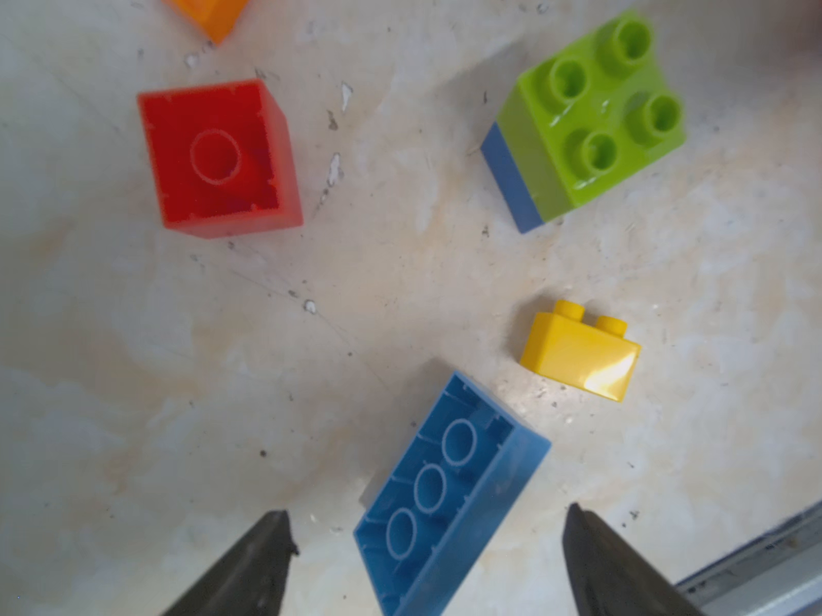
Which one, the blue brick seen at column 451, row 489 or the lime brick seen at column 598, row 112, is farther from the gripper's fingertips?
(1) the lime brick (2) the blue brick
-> 1
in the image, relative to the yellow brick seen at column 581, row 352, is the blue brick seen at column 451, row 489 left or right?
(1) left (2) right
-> 1
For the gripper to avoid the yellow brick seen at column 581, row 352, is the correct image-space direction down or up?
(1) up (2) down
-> 2
